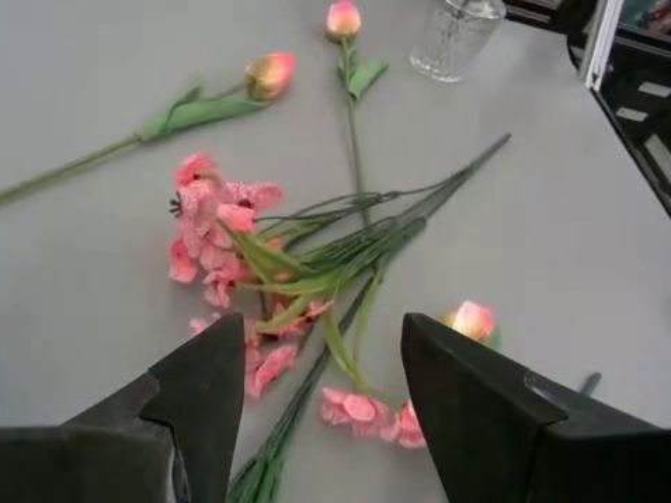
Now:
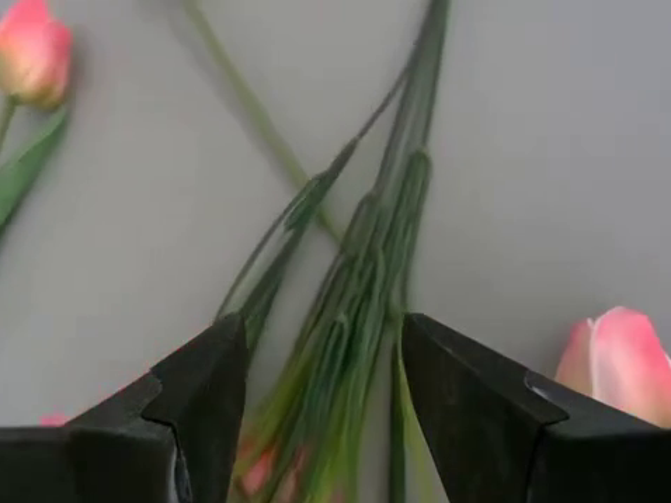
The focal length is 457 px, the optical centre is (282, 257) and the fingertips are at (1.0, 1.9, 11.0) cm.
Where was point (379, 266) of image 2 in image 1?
[378, 243]
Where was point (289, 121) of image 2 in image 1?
[372, 170]
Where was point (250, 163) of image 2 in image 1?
[344, 172]
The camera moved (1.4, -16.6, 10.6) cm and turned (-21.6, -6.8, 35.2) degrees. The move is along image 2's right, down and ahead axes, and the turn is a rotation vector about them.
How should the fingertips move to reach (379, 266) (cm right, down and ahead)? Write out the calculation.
In image 1: (378, 243)
Lens distortion: small
Corrected for the turn = (378, 243) rotated by (21.6, 6.8, -35.2) degrees = (361, -14)
Parallax in y = -14 - 266 = -280 px
Pixels from centre = -14 - 257 = -271 px
Depth = (focal length · move down - pixels from centre · move ahead) / parallax = (457 · (-16.6) - (-271) · 10.6) / (-280) = (-7586.2 - (-2872.6)) / (-280) = -4713.6 / (-280) = 16.8 cm
Right of the camera = (x - centre x) · depth / focal length = (379 - 282) · 16.8 / 457 = 3.6 cm
Down from the camera = (y - centre y) · depth / focal length = (266 - 257) · 16.8 / 457 = 0.3 cm
From the fingertips = (right, down, depth) - fingertips = (3.6, 0.3, 16.8) - (1.0, 1.9, 11.0) = (2.6, -1.6, 5.8) cm
Would closing now pinch that exact spot? no
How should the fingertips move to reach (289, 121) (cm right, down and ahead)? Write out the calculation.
In image 1: (372, 170)
Lens distortion: small
Corrected for the turn = (372, 170) rotated by (21.6, 6.8, -35.2) degrees = (308, -92)
Parallax in y = -92 - 121 = -213 px
Pixels from centre = -92 - 257 = -349 px
Depth = (focal length · move down - pixels from centre · move ahead) / parallax = (457 · (-16.6) - (-349) · 10.6) / (-213) = (-7586.2 - (-3699.4)) / (-213) = -3886.8 / (-213) = 18.2 cm
Right of the camera = (x - centre x) · depth / focal length = (289 - 282) · 18.2 / 457 = 0.3 cm
Down from the camera = (y - centre y) · depth / focal length = (121 - 257) · 18.2 / 457 = -5.4 cm
From the fingertips = (right, down, depth) - fingertips = (0.3, -5.4, 18.2) - (1.0, 1.9, 11.0) = (-0.7, -7.3, 7.2) cm
Would closing now pinch that exact spot? no
